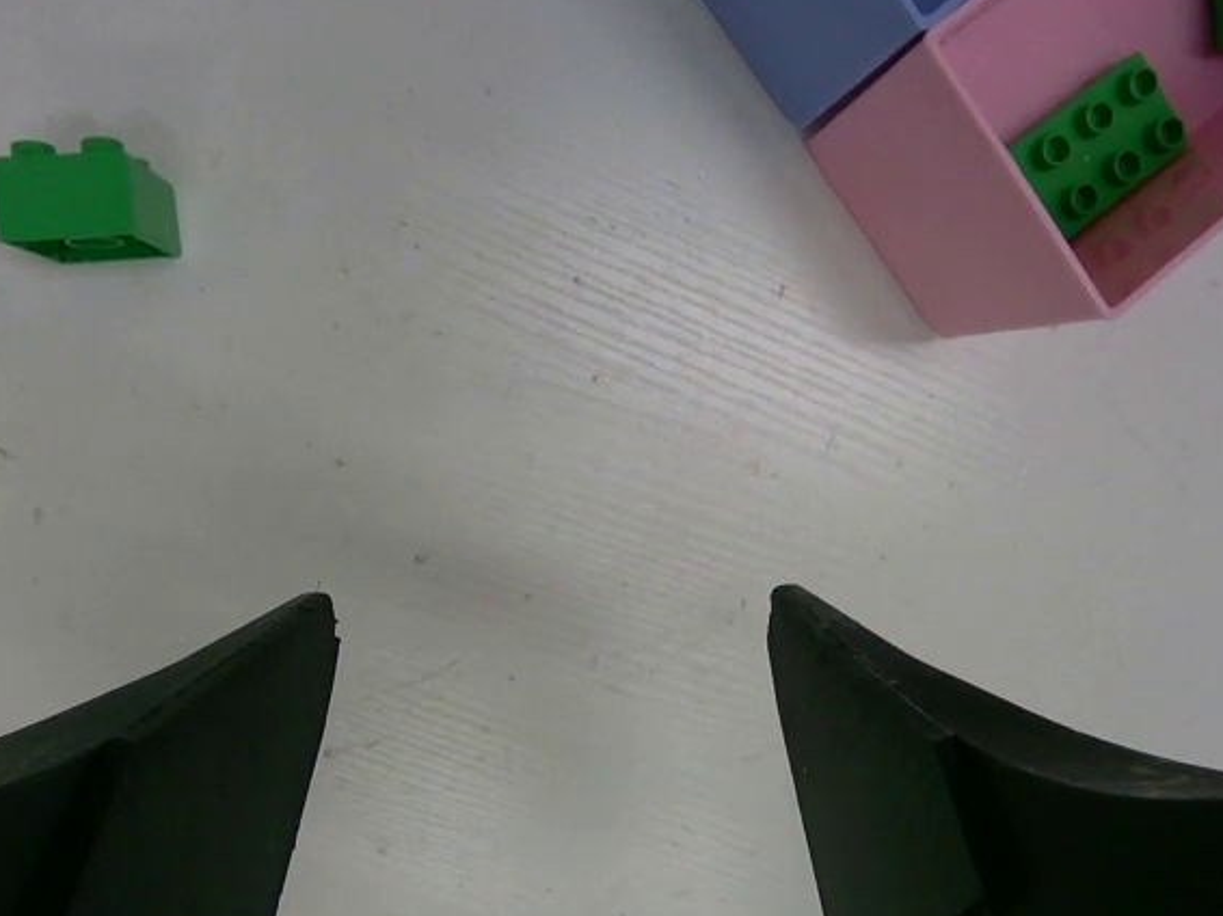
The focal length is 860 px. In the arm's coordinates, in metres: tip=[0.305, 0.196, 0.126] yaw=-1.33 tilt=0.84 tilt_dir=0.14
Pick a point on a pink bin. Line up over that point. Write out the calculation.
Pink bin: pixel (915, 156)
Spot straight below the gripper: (525, 549)
Error right in the image: about 0.093 m
Error up in the image: about 0.098 m
Image right, in the arm's axes = (cos(yaw), sin(yaw)) = (cos(-1.33), sin(-1.33)) = (0.238, -0.971)
Image up, in the arm's axes = (-sin(yaw), cos(yaw)) = (0.971, 0.238)
Move = error right * image right + error up * image up = 0.093 * (0.238, -0.971) + 0.098 * (0.971, 0.238) = (0.117, -0.067) m
New position = tip + move = (0.305, 0.196) + (0.117, -0.067) = (0.422, 0.129) m
Length of the move = sqrt(0.117^2 + (-0.067)^2) = 0.135 m
Lined up before moving (within 0.02 m)? 0.135 >= 0.02, so no
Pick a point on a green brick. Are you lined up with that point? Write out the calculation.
Green brick: pixel (1087, 156)
Spot straight below the gripper: (525, 549)
Error right in the image: about 0.162 m
Error up in the image: about 0.112 m
Image right, in the arm's axes = (cos(yaw), sin(yaw)) = (cos(-1.33), sin(-1.33)) = (0.238, -0.971)
Image up, in the arm's axes = (-sin(yaw), cos(yaw)) = (0.971, 0.238)
Move = error right * image right + error up * image up = 0.162 * (0.238, -0.971) + 0.112 * (0.971, 0.238) = (0.147, -0.131) m
New position = tip + move = (0.305, 0.196) + (0.147, -0.131) = (0.452, 0.065) m
Length of the move = sqrt(0.147^2 + (-0.131)^2) = 0.197 m
Lined up (within 0.02 m)? 0.197 >= 0.02, so no
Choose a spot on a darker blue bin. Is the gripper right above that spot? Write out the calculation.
Darker blue bin: pixel (815, 35)
Spot straight below the gripper: (525, 549)
Error right in the image: about 0.070 m
Error up in the image: about 0.128 m
Image right, in the arm's axes = (cos(yaw), sin(yaw)) = (cos(-1.33), sin(-1.33)) = (0.238, -0.971)
Image up, in the arm's axes = (-sin(yaw), cos(yaw)) = (0.971, 0.238)
Move = error right * image right + error up * image up = 0.070 * (0.238, -0.971) + 0.128 * (0.971, 0.238) = (0.141, -0.038) m
New position = tip + move = (0.305, 0.196) + (0.141, -0.038) = (0.446, 0.158) m
Length of the move = sqrt(0.141^2 + (-0.038)^2) = 0.146 m
Lined up (within 0.02 m)? 0.146 >= 0.02, so no
